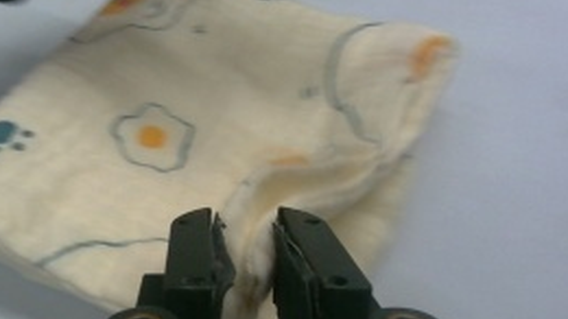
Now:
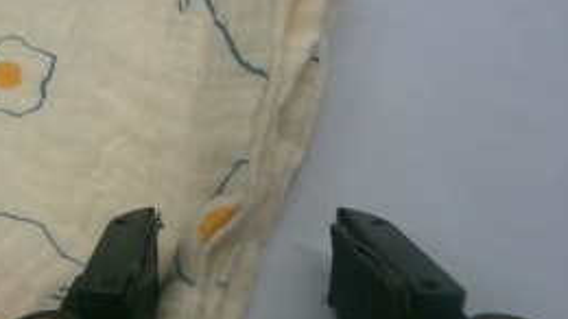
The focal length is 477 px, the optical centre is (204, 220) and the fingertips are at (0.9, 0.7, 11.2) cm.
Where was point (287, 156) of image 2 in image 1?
[379, 231]
